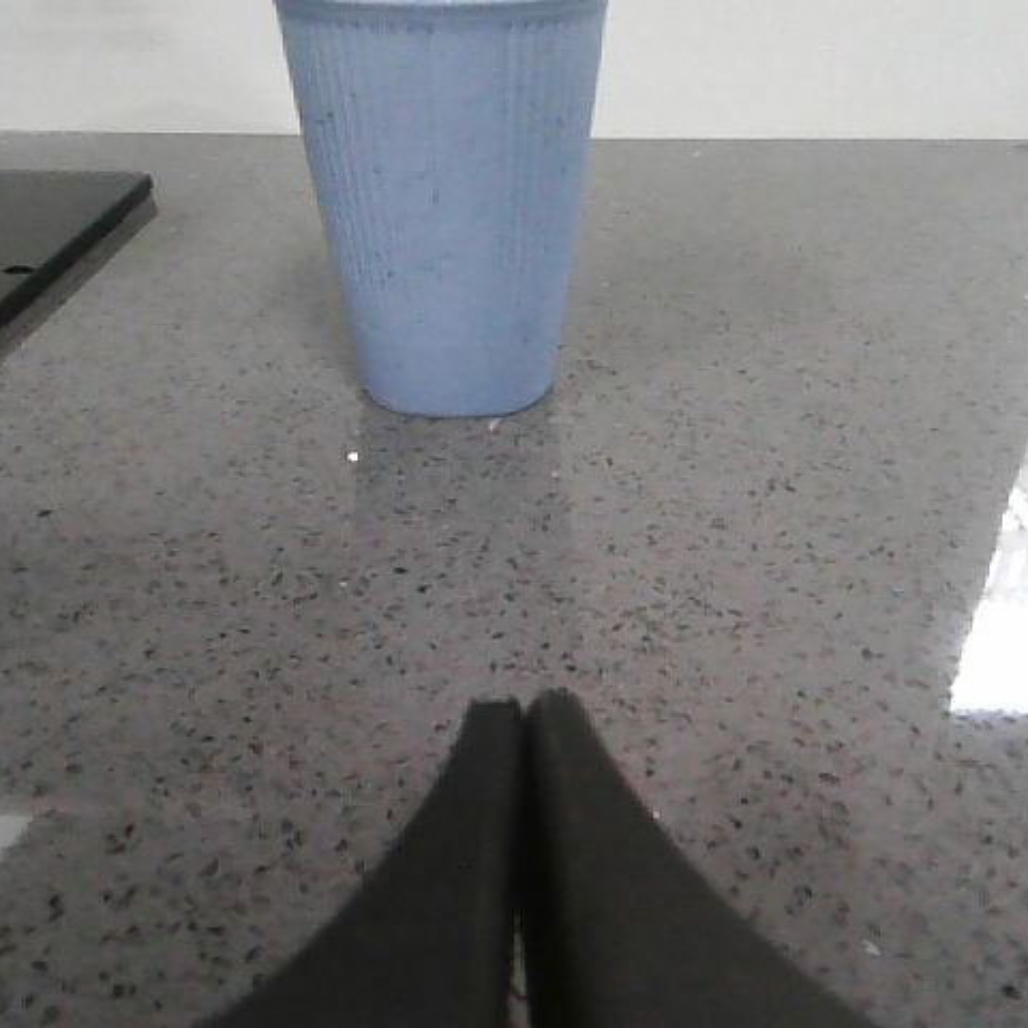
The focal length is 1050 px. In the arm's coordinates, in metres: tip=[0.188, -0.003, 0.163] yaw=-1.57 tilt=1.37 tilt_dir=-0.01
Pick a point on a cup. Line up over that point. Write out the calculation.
Cup: at (440, 204)
Going straight down, the gripper lands: below the picture
Error right in the picture: about -0.023 m
Error up in the picture: about 0.163 m
Picture right, in the arm's axes = (cos(yaw), sin(yaw)) = (cos(-1.57), sin(-1.57)) = (0.001, -1.000)
Picture up, in the arm's axes = (-sin(yaw), cos(yaw)) = (1.000, 0.001)
Move = error right * picture right + error up * picture up = -0.023 * (0.001, -1.000) + 0.163 * (1.000, 0.001) = (0.163, 0.023) m
Goal = tip + move = (0.188, -0.003) + (0.163, 0.023) = (0.351, 0.020) m
Length of the move = sqrt(0.163^2 + 0.023^2) = 0.165 m
Lined up already (within 0.02 m)? 0.165 >= 0.02, so no
